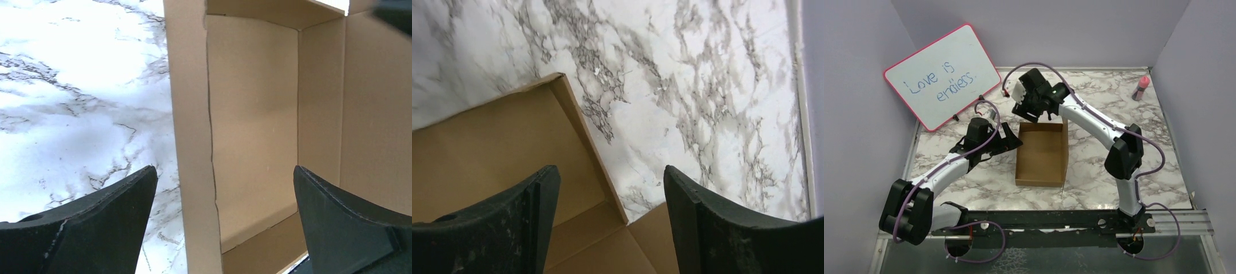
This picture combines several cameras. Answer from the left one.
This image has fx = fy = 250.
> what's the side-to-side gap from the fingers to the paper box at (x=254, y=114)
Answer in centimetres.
2.8 centimetres right
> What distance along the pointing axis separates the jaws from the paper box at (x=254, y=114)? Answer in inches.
4.7 inches
